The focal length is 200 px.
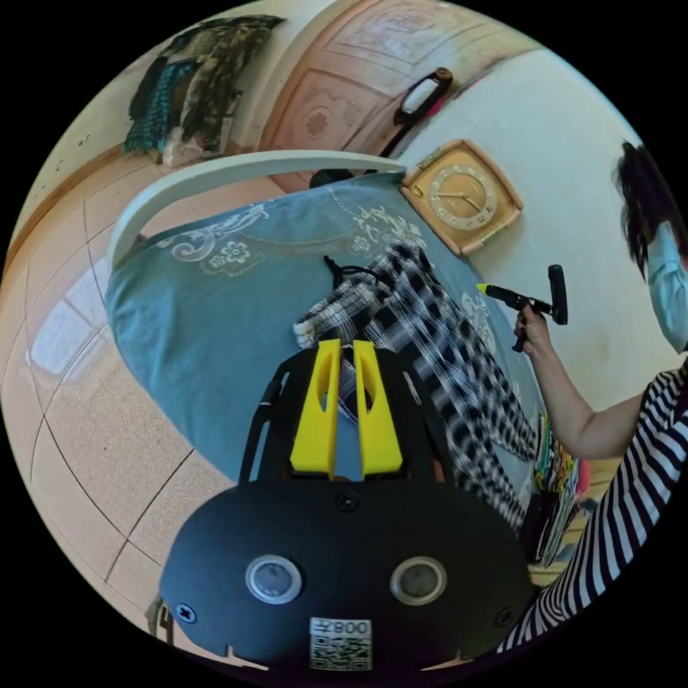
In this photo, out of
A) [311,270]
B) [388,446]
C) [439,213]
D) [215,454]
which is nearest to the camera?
[388,446]

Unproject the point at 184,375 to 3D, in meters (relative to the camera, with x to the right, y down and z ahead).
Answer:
(-0.187, 0.030, 0.185)

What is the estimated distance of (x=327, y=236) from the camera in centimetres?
37.5

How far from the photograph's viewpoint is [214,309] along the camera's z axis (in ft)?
0.737

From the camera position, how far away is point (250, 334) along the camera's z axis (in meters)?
0.243

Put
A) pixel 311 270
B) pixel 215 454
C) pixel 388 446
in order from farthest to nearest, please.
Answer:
pixel 311 270, pixel 215 454, pixel 388 446

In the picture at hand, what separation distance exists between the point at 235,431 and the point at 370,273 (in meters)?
0.342

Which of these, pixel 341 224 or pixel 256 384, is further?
pixel 341 224

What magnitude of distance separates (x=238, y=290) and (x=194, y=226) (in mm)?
152

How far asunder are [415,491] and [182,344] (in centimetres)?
26.4

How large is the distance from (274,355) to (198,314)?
114mm

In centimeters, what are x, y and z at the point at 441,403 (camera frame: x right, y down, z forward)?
(19.3, 10.9, 37.4)

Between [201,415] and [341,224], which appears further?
[341,224]

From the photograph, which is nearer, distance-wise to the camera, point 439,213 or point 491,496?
point 491,496

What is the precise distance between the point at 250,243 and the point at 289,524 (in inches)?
13.91

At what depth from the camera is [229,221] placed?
267 millimetres

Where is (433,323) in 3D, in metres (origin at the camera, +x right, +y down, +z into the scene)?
(0.204, -0.061, 0.438)

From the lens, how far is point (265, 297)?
269 millimetres

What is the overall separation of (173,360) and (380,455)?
9.63 inches

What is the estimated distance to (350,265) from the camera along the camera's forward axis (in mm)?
382

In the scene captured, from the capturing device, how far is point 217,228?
0.252 m

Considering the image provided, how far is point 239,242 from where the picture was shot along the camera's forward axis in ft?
0.877

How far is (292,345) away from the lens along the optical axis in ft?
0.880
